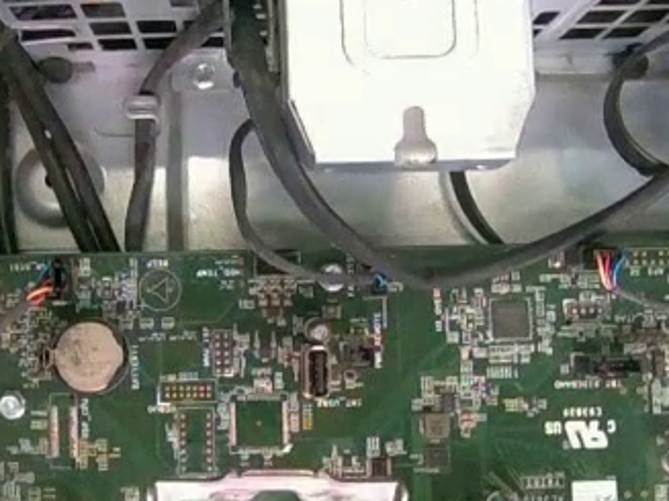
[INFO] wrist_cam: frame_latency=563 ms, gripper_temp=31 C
Which of the two, the point at (285, 489) or pixel (354, 244), is further from the camera?
The point at (285, 489)

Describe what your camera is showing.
It shows the inside of an electronic device, with a green circuit board below a silver metal chassis and thick black cables running across it.

Depth of pixel (164, 176) from the viewer, in centimeters? No need to be exact. Say it as you would aloud.
Twenty-five centimetres

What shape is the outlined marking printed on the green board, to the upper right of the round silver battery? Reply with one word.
Triangle

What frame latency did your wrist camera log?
563 ms

need distance the point at (285, 489) to pixel (354, 244)
Use centimeters. No need to be exact. Say it as you would aloud.
Eight centimetres

Who's farther from the camera here, pixel (453, 88) or pixel (226, 320)?
Pixel (226, 320)

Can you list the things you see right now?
I see a green circuit board, black cables, a round coin-cell battery, small chips and connectors, coloured wires and silver metal parts.

